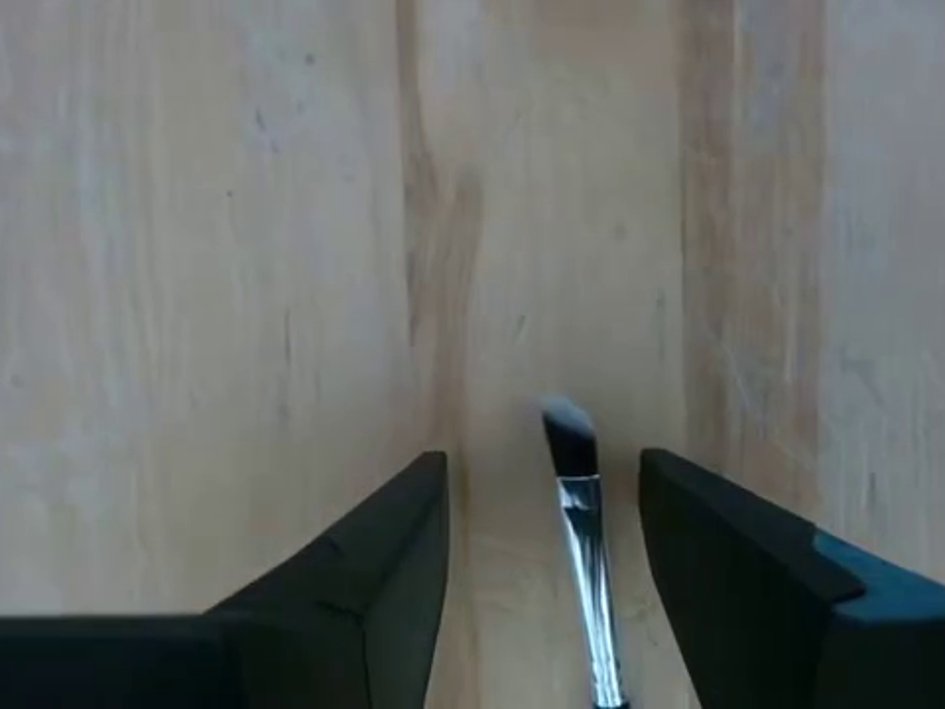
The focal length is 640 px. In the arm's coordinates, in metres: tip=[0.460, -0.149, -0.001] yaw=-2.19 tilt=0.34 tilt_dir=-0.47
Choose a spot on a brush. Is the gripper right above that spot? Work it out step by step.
Brush: pixel (577, 522)
Where the gripper would land: (534, 472)
Error right in the image ≈ 0.007 m
Error up in the image ≈ -0.008 m
Image right, in the arm's axes = (cos(yaw), sin(yaw)) = (cos(-2.19), sin(-2.19)) = (-0.580, -0.814)
Image up, in the arm's axes = (-sin(yaw), cos(yaw)) = (0.814, -0.580)
Move = error right × image right + error up × image up = 0.007 × (-0.580, -0.814) + (-0.008) × (0.814, -0.580) = (-0.011, -0.001) m
Goal = tip + move = (0.460, -0.149) + (-0.011, -0.001) = (0.449, -0.150) m
Length of the move = √((-0.011)² + (-0.001)²) = 0.011 m
Lined up (within 0.02 m)? 0.011 < 0.02, so yes
